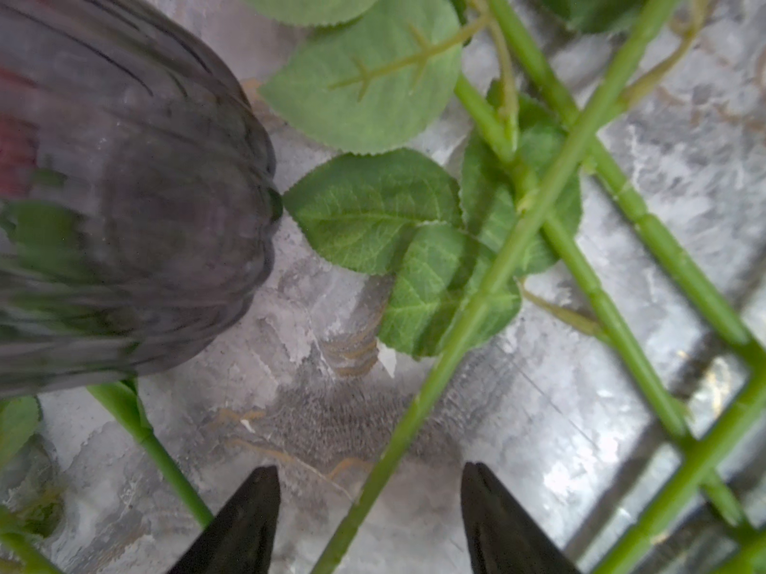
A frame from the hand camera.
Relative to the hand, does the green stem at pixel (676, 489) fall on the left or right?
Right

How far into the scene is the green stem at pixel (676, 489), counting from the camera?
84 millimeters

